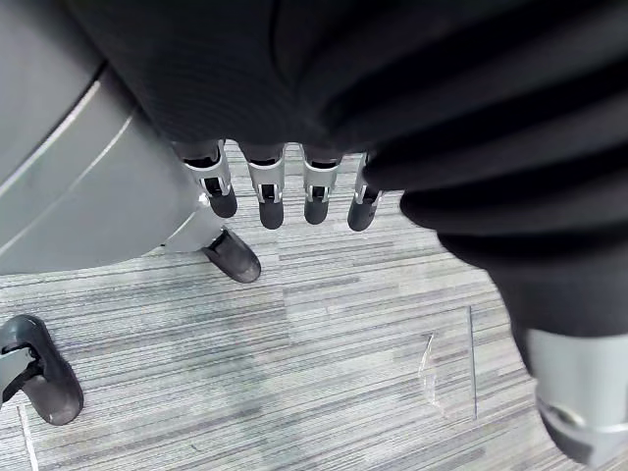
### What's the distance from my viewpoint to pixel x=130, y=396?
Maybe 0.478 metres.

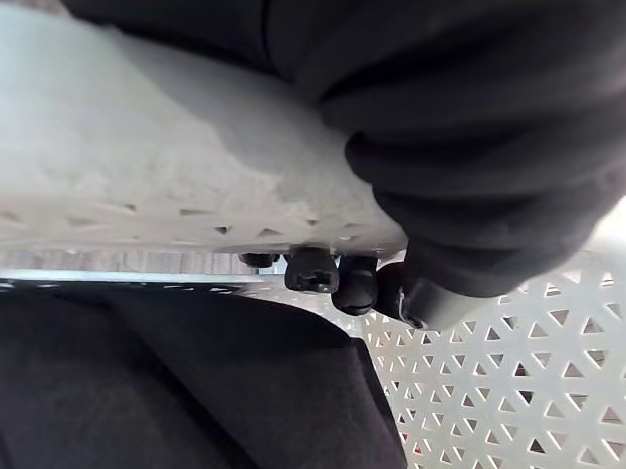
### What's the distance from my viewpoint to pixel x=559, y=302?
Maybe 0.112 metres.

